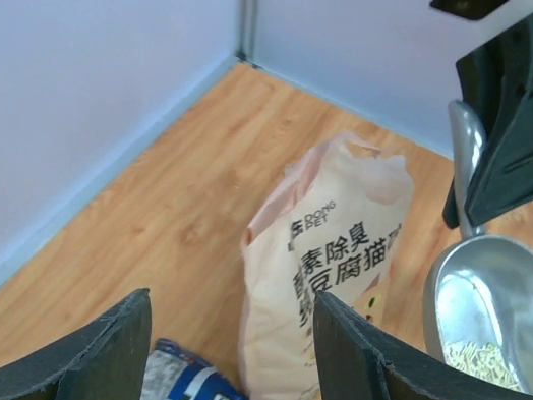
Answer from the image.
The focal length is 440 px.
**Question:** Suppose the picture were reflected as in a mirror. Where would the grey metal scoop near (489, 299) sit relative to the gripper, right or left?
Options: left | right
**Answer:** left

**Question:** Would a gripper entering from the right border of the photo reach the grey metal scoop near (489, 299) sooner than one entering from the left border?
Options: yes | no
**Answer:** yes

